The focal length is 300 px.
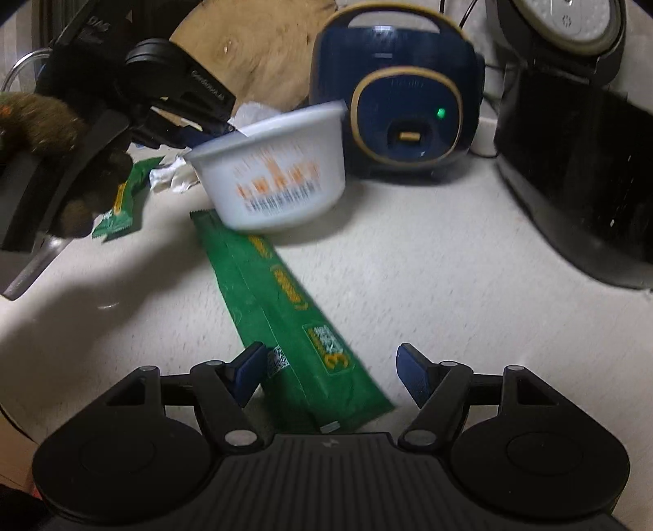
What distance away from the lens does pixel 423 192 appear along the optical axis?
0.329 metres

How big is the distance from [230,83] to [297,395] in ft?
1.666

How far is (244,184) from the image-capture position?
8.21 inches

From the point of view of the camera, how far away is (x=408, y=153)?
0.969 ft

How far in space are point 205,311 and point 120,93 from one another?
0.159 meters

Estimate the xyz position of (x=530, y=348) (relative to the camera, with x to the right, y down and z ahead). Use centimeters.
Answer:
(13.1, 4.7, 16.6)

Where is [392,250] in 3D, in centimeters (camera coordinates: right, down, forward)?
(5.0, -2.2, 24.9)

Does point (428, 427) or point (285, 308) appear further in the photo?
point (285, 308)

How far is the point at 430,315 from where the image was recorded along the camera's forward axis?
19.5cm

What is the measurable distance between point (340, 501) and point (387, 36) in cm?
33.0

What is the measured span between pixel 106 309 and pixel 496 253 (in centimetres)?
34.2

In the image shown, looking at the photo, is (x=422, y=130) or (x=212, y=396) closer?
(x=212, y=396)

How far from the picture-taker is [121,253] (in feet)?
0.874

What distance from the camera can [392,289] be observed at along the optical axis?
21.5cm

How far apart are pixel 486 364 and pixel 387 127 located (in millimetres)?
235

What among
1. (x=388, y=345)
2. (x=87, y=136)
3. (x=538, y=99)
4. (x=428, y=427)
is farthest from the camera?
(x=538, y=99)

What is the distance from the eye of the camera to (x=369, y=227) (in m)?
0.276

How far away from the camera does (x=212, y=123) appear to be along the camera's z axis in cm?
19.0

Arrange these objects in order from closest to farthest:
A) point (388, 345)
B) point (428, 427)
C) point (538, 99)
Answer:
point (428, 427) < point (388, 345) < point (538, 99)

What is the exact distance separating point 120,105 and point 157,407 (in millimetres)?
171

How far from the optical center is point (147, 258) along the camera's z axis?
0.257 metres

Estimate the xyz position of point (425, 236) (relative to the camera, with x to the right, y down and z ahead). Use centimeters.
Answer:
(8.4, -3.6, 26.3)

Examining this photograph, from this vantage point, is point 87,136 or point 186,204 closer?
point 87,136
